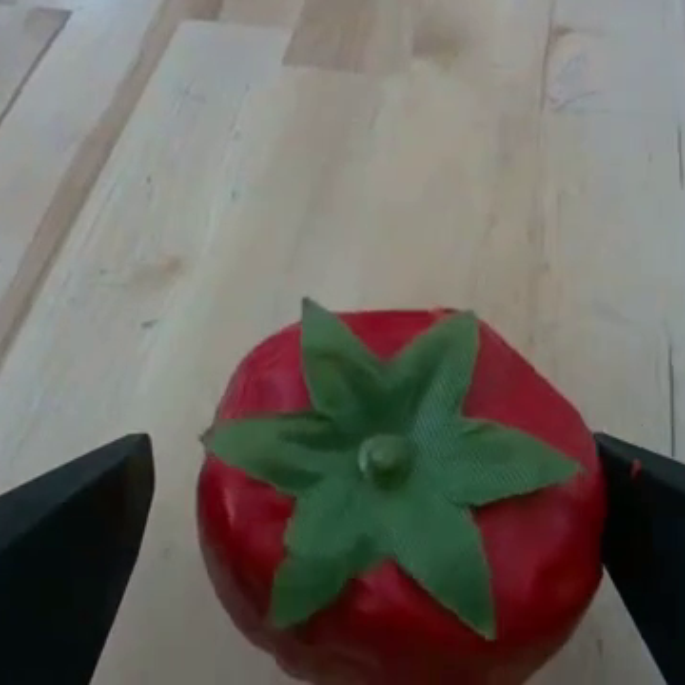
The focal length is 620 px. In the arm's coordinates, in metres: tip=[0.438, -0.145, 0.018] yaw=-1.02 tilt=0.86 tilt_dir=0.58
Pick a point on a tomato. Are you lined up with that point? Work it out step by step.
Tomato: pixel (392, 497)
Going straight down, the gripper lands at: (368, 455)
Offset right in the picture ≈ 0.002 m
Offset up in the picture ≈ -0.014 m
Picture right, in the arm's axes = (cos(yaw), sin(yaw)) = (cos(-1.02), sin(-1.02)) = (0.523, -0.852)
Picture up, in the arm's axes = (-sin(yaw), cos(yaw)) = (0.852, 0.523)
Move = offset right * picture right + offset up * picture up = 0.002 * (0.523, -0.852) + (-0.014) * (0.852, 0.523) = (-0.011, -0.009) m
Goal = tip + move = (0.438, -0.145) + (-0.011, -0.009) = (0.427, -0.154) m
Distance to move = sqrt((-0.011)^2 + (-0.009)^2) = 0.014 m
Lined up (within 0.02 m)? 0.014 < 0.02, so yes
